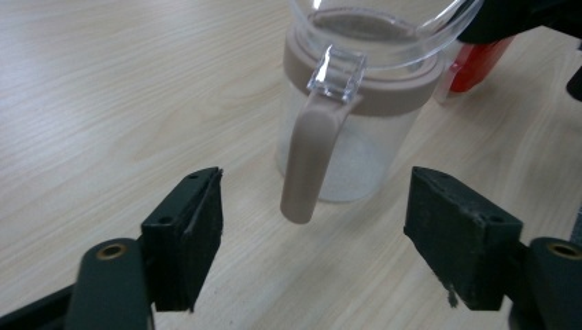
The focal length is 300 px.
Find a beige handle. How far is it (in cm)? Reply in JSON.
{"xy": [324, 113], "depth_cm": 11.7}
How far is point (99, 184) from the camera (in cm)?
18.8
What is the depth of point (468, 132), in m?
0.255
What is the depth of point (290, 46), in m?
0.145
